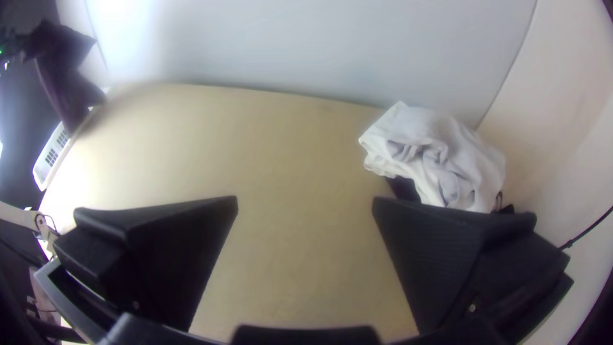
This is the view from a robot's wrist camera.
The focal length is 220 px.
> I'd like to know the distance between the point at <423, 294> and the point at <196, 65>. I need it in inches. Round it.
34 in
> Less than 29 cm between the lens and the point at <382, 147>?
no
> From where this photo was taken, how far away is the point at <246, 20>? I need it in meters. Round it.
0.56 m
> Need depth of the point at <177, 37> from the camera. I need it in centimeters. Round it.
62 cm
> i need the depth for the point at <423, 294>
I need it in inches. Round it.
2 in
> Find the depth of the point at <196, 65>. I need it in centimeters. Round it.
71 cm
